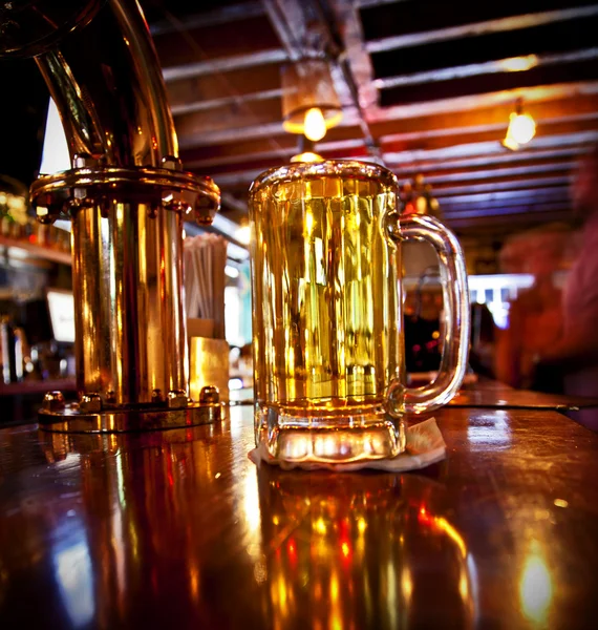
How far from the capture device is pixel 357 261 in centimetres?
52

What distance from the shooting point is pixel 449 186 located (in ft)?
22.3

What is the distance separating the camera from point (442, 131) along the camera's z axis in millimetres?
5109

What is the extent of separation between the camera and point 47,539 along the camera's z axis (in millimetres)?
294

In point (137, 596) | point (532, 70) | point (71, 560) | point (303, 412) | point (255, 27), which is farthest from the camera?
point (532, 70)

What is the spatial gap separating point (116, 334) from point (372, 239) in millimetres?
393

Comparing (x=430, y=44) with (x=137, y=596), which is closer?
(x=137, y=596)

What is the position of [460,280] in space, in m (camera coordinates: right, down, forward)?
(0.14, -0.03, 0.51)

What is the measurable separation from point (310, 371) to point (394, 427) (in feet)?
0.29

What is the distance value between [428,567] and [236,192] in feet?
22.2

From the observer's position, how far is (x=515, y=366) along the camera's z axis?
10.0ft

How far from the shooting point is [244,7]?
3.15 meters

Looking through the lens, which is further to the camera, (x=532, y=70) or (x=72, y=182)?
(x=532, y=70)

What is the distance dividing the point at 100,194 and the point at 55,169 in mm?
295

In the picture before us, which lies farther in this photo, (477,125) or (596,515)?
(477,125)

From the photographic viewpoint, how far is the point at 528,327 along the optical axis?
3.19 metres

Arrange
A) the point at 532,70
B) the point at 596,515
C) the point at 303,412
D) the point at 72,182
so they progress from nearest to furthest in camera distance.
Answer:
the point at 596,515, the point at 303,412, the point at 72,182, the point at 532,70

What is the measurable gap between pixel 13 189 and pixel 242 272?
19.2ft

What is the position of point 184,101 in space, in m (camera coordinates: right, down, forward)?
(-0.84, -1.56, 4.22)

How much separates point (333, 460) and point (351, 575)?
0.22m

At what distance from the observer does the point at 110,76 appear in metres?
0.82

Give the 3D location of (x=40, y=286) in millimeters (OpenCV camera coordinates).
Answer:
(-2428, -271, 5430)

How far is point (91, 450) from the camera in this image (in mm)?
563
